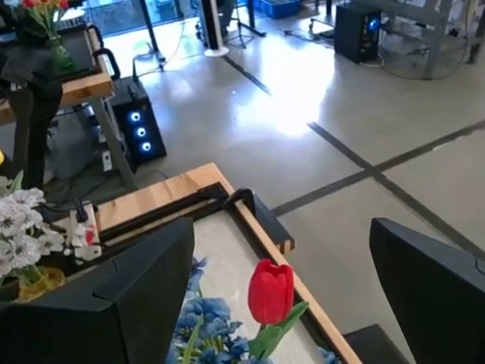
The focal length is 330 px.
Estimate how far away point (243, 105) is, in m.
2.824
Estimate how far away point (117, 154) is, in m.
1.638
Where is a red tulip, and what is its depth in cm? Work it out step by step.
Location: (271, 297)
Opposite edges: (271, 262), (271, 324)
Apparent span = 324 - 262 = 62 px
True span ≈ 4.3 cm
Distance = focal length × true span / apparent span = 330 × 4.3 / 62 = 22.9 cm
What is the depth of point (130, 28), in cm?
411.4
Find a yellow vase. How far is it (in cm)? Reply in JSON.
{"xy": [25, 288], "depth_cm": 55.1}
